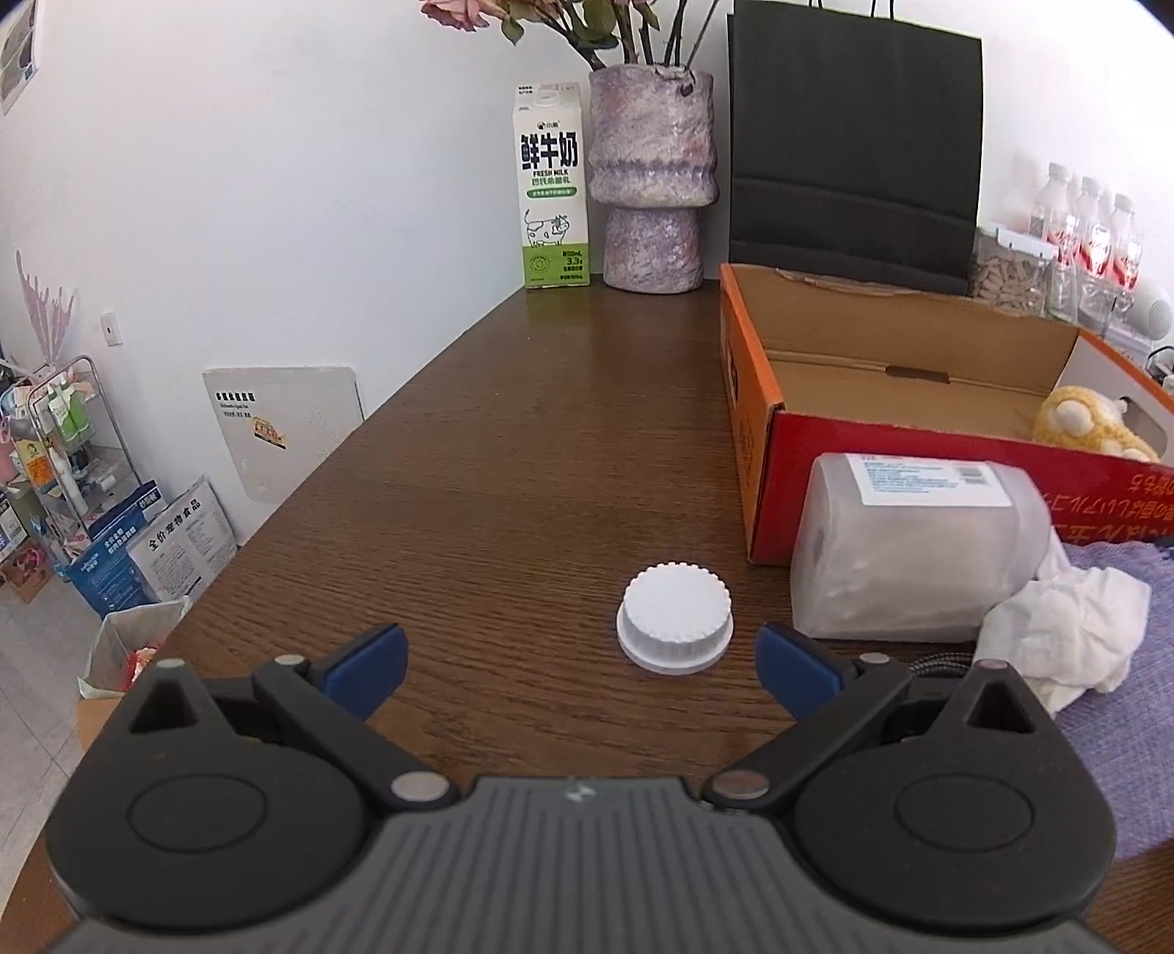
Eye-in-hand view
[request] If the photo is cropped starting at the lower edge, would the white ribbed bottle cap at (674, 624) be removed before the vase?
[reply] Yes
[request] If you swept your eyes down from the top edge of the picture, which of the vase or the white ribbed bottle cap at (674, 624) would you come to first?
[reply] The vase
